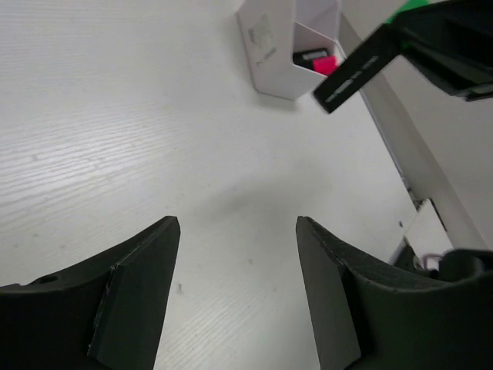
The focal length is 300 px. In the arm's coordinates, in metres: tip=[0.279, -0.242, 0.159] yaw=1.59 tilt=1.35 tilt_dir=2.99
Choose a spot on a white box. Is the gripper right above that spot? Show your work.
White box: pixel (280, 28)
Going straight down, the gripper lands at: (136, 263)
Offset right in the image ≈ 0.116 m
Offset up in the image ≈ 0.296 m
Image right, in the arm's axes = (cos(yaw), sin(yaw)) = (cos(1.59), sin(1.59)) = (-0.019, 1.000)
Image up, in the arm's axes = (-sin(yaw), cos(yaw)) = (-1.000, -0.019)
Move = offset right × image right + offset up × image up = 0.116 × (-0.019, 1.000) + 0.296 × (-1.000, -0.019) = (-0.298, 0.110) m
Target = tip + move = (0.279, -0.242) + (-0.298, 0.110) = (-0.019, -0.132) m
Distance to move = √((-0.298)² + 0.110²) = 0.318 m
Lined up (within 0.02 m)? 0.318 ≥ 0.02, so no
